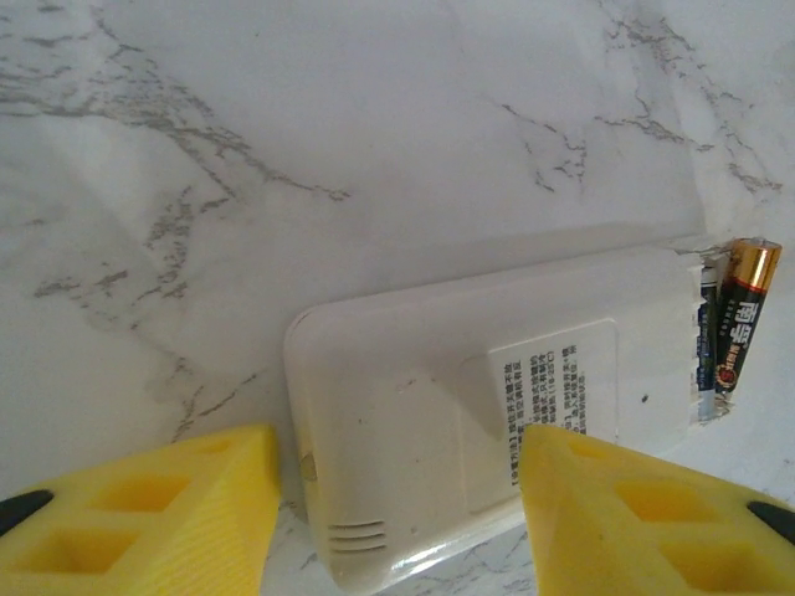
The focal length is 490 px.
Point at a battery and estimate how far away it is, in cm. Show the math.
Position in the image: (754, 255)
Endpoints: (718, 308), (757, 321)
Apparent size = √((757 - 718)² + (321 - 308)²) = 41 px
True size ≈ 1.0 cm
Distance from the camera = focal length · true size / apparent size = 490 · 1.0 / 41 = 12.0 cm
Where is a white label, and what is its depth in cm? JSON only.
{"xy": [555, 379], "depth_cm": 9.8}
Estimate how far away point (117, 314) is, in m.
0.078
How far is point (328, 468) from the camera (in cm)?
8.2
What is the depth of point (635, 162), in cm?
12.6
